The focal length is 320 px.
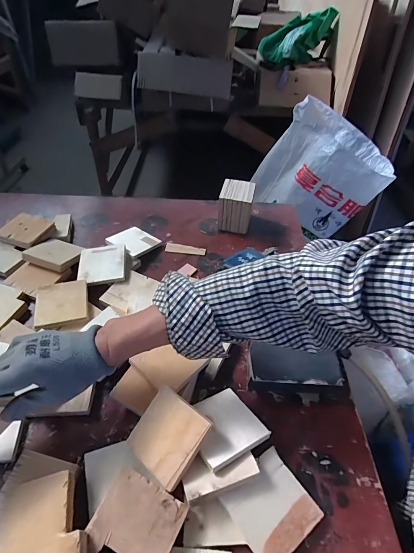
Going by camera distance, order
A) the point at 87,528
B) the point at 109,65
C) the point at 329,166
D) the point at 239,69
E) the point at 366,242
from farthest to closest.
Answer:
the point at 239,69, the point at 109,65, the point at 329,166, the point at 87,528, the point at 366,242

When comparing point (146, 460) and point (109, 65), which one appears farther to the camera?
point (109, 65)

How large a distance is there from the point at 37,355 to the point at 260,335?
25.1 centimetres

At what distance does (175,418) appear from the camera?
0.402 m

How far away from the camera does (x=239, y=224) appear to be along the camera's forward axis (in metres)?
0.751

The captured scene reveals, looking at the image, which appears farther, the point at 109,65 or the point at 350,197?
the point at 109,65

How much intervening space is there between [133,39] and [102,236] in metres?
0.916

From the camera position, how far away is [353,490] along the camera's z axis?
402 millimetres

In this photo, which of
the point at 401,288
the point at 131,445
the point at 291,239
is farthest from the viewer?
the point at 291,239

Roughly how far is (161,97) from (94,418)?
4.201 ft

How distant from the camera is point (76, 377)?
369 millimetres

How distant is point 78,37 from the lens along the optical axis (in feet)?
3.577

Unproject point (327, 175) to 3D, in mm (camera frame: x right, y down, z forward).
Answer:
(405, -337, 1063)

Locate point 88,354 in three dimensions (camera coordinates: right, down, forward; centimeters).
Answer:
(-13.8, 9.1, 36.9)

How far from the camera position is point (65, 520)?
0.335 metres

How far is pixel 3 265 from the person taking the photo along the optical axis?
0.622 m

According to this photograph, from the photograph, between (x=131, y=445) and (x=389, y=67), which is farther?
(x=389, y=67)

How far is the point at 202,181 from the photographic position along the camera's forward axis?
177.8cm

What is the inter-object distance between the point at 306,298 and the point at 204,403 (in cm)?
22.3

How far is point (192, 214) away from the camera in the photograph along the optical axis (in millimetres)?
814

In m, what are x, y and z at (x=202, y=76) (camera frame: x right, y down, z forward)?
(-0.020, -0.824, 1.312)

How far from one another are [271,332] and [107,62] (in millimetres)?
1313

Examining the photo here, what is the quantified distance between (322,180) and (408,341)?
0.911 m
